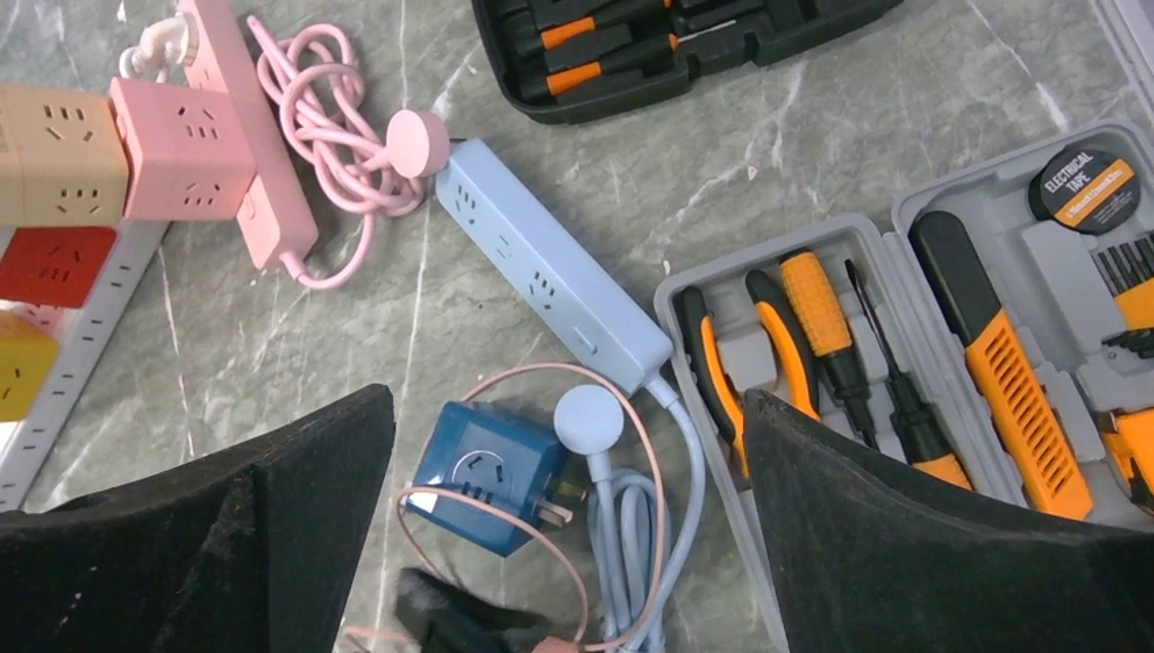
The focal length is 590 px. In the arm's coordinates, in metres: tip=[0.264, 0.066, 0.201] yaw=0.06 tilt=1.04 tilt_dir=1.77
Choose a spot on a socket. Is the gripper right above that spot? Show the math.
Socket: pixel (618, 343)
Where the gripper would land: (659, 407)
Offset right in the picture ~ -0.014 m
Offset up in the picture ~ 0.032 m
Picture right, in the arm's axes = (cos(yaw), sin(yaw)) = (cos(0.06), sin(0.06)) = (0.998, 0.060)
Picture up, in the arm's axes = (-sin(yaw), cos(yaw)) = (-0.060, 0.998)
Move = offset right * picture right + offset up * picture up = -0.014 * (0.998, 0.060) + 0.032 * (-0.060, 0.998) = (-0.016, 0.031) m
Goal = tip + move = (0.264, 0.066) + (-0.016, 0.031) = (0.248, 0.097) m
Length of the move = sqrt((-0.016)**2 + 0.031**2) = 0.035 m
Lined up (within 0.02 m)? 0.035 >= 0.02, so no
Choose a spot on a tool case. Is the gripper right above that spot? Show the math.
Tool case: pixel (1036, 255)
Where the gripper would land: (659, 407)
Offset right in the picture ~ 0.190 m
Offset up in the picture ~ 0.075 m
Picture right, in the arm's axes = (cos(yaw), sin(yaw)) = (cos(0.06), sin(0.06)) = (0.998, 0.060)
Picture up, in the arm's axes = (-sin(yaw), cos(yaw)) = (-0.060, 0.998)
Move = offset right * picture right + offset up * picture up = 0.190 * (0.998, 0.060) + 0.075 * (-0.060, 0.998) = (0.185, 0.086) m
Goal = tip + move = (0.264, 0.066) + (0.185, 0.086) = (0.449, 0.152) m
Length of the move = sqrt(0.185**2 + 0.086**2) = 0.204 m
Lined up (within 0.02 m)? 0.204 >= 0.02, so no
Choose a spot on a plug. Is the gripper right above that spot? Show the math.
Plug: pixel (494, 459)
Where the gripper would land: (659, 407)
Offset right in the picture ~ -0.074 m
Offset up in the picture ~ -0.026 m
Picture right, in the arm's axes = (cos(yaw), sin(yaw)) = (cos(0.06), sin(0.06)) = (0.998, 0.060)
Picture up, in the arm's axes = (-sin(yaw), cos(yaw)) = (-0.060, 0.998)
Move = offset right * picture right + offset up * picture up = -0.074 * (0.998, 0.060) + (-0.026) * (-0.060, 0.998) = (-0.072, -0.030) m
Goal = tip + move = (0.264, 0.066) + (-0.072, -0.030) = (0.192, 0.036) m
Length of the move = sqrt((-0.072)**2 + (-0.030)**2) = 0.078 m
Lined up (within 0.02 m)? 0.078 >= 0.02, so no
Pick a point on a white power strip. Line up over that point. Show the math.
White power strip: pixel (82, 327)
Where the gripper would land: (659, 407)
Offset right in the picture ~ -0.387 m
Offset up in the picture ~ 0.053 m
Picture right, in the arm's axes = (cos(yaw), sin(yaw)) = (cos(0.06), sin(0.06)) = (0.998, 0.060)
Picture up, in the arm's axes = (-sin(yaw), cos(yaw)) = (-0.060, 0.998)
Move = offset right * picture right + offset up * picture up = -0.387 * (0.998, 0.060) + 0.053 * (-0.060, 0.998) = (-0.389, 0.030) m
Goal = tip + move = (0.264, 0.066) + (-0.389, 0.030) = (-0.125, 0.096) m
Length of the move = sqrt((-0.389)**2 + 0.030**2) = 0.390 m
Lined up before the move (within 0.02 m)? 0.390 >= 0.02, so no
